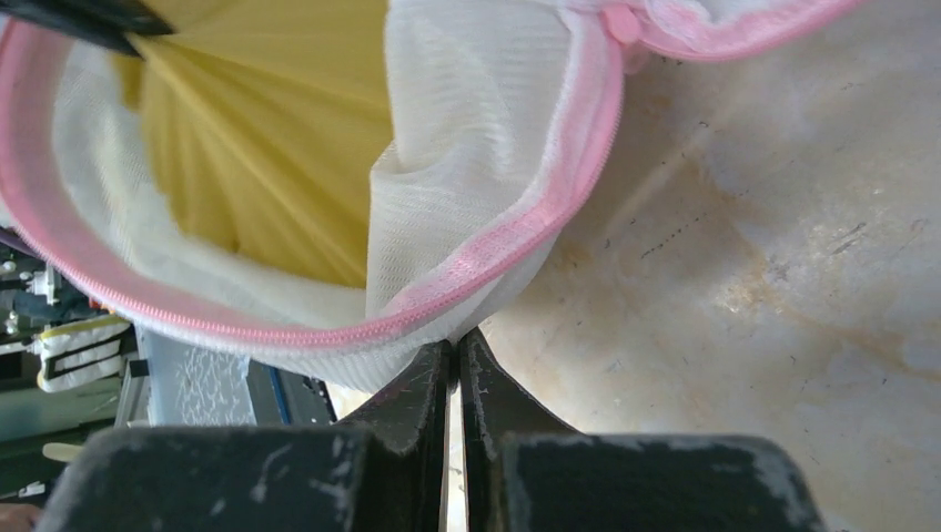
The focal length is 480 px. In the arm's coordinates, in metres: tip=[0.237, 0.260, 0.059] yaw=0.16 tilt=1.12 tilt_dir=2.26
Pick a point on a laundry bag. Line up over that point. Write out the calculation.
Laundry bag: pixel (507, 69)
Spot straight below the gripper: (458, 335)
Offset right in the image ~ 0.037 m
Offset up in the image ~ 0.066 m
Image right, in the arm's axes = (cos(yaw), sin(yaw)) = (cos(0.16), sin(0.16)) = (0.987, 0.159)
Image up, in the arm's axes = (-sin(yaw), cos(yaw)) = (-0.159, 0.987)
Move = offset right * image right + offset up * image up = 0.037 * (0.987, 0.159) + 0.066 * (-0.159, 0.987) = (0.026, 0.071) m
Goal = tip + move = (0.237, 0.260) + (0.026, 0.071) = (0.263, 0.331) m
Distance to move = sqrt(0.026**2 + 0.071**2) = 0.076 m
Lined up before moving (within 0.02 m)? 0.076 >= 0.02, so no
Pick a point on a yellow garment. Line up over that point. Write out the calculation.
Yellow garment: pixel (256, 94)
Spot straight below the gripper: (458, 335)
Offset right in the image ~ -0.018 m
Offset up in the image ~ 0.066 m
Image right, in the arm's axes = (cos(yaw), sin(yaw)) = (cos(0.16), sin(0.16)) = (0.987, 0.159)
Image up, in the arm's axes = (-sin(yaw), cos(yaw)) = (-0.159, 0.987)
Move = offset right * image right + offset up * image up = -0.018 * (0.987, 0.159) + 0.066 * (-0.159, 0.987) = (-0.028, 0.062) m
Goal = tip + move = (0.237, 0.260) + (-0.028, 0.062) = (0.209, 0.322) m
Distance to move = sqrt((-0.028)**2 + 0.062**2) = 0.068 m
Lined up before moving (within 0.02 m)? 0.068 >= 0.02, so no
